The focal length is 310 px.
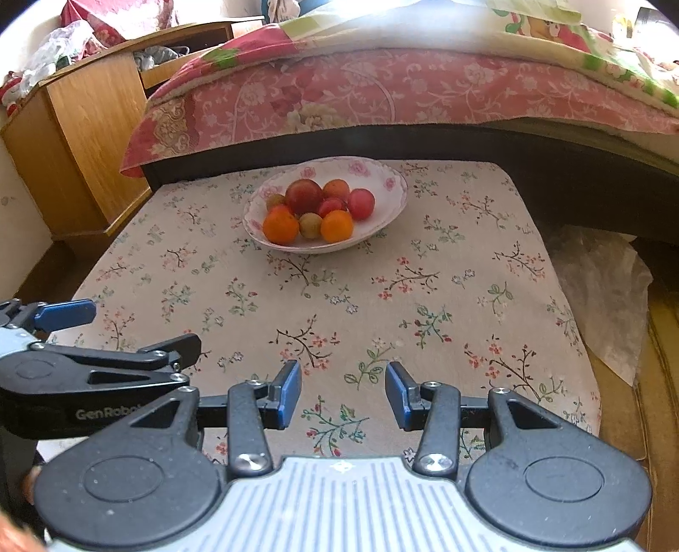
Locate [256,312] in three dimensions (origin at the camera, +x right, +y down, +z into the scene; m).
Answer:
(-0.078, 0.016, 0.284)

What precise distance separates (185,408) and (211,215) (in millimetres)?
388

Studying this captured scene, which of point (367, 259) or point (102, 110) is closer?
point (367, 259)

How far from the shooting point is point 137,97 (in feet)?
2.336

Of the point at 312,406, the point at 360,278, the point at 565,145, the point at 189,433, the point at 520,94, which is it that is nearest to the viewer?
the point at 189,433

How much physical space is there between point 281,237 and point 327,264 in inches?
2.07

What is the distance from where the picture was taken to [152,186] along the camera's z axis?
0.521 metres

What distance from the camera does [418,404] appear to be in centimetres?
9.7

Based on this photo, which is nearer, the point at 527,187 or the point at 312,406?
the point at 312,406

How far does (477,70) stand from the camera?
32.2 centimetres

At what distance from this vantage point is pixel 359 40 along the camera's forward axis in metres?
0.333

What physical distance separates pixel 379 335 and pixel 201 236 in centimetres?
27.1

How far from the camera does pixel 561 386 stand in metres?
0.189

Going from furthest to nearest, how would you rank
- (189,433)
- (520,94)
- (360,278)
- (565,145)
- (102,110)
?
(102,110) > (565,145) > (520,94) > (360,278) > (189,433)

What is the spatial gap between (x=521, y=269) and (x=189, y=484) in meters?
0.301

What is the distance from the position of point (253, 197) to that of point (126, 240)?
0.780ft

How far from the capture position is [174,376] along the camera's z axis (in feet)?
0.369

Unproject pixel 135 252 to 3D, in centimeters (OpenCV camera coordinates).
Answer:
(-29.5, -6.1, 38.1)

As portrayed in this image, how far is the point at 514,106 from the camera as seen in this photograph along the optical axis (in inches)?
13.09

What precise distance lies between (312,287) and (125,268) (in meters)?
0.278

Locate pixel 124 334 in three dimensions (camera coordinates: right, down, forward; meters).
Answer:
(-0.237, 0.043, 0.285)

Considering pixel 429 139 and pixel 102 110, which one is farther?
pixel 102 110

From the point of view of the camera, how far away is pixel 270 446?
7.97 inches
